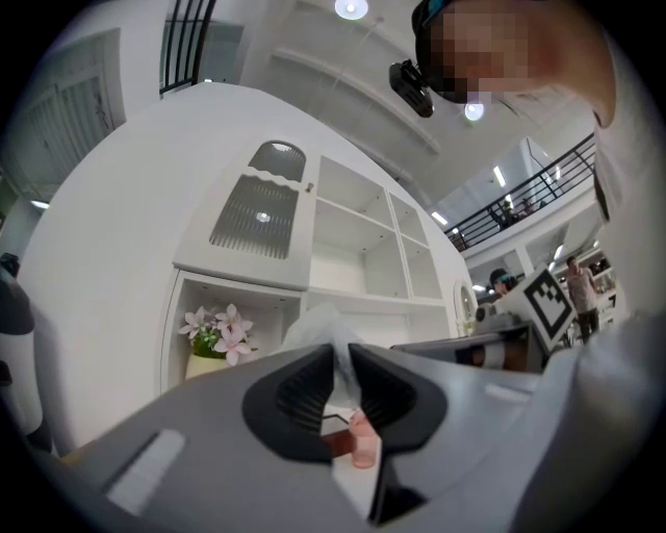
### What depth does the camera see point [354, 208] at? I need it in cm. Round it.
95 centimeters.

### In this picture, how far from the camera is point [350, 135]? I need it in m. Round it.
3.83 meters.

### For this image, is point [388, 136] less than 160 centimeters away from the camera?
No.

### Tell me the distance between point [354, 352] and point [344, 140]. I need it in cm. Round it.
206 centimeters.

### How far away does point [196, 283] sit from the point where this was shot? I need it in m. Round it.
0.27 meters.

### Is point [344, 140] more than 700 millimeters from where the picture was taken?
Yes.

